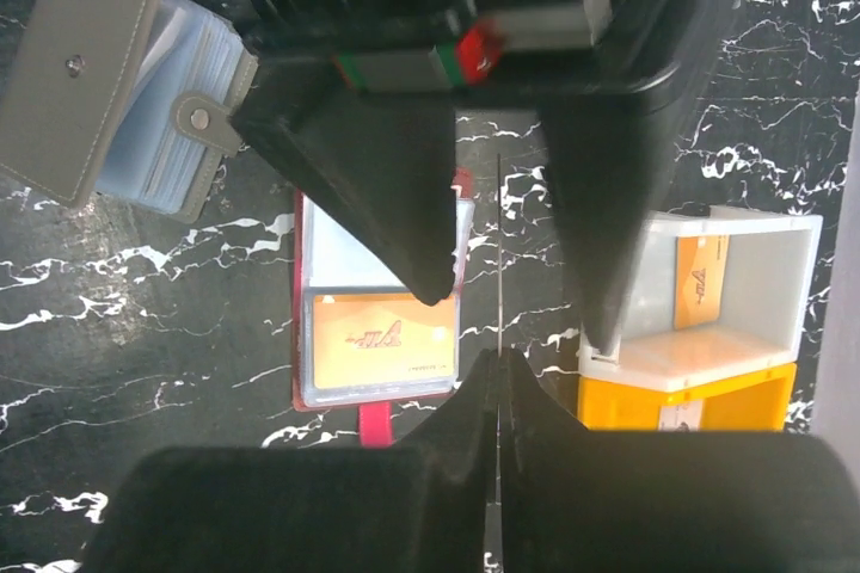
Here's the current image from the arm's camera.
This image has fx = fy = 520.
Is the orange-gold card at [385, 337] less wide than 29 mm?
no
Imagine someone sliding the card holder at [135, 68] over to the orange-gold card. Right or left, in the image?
right
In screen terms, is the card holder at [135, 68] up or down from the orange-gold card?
up
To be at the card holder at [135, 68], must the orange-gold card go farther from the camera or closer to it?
closer
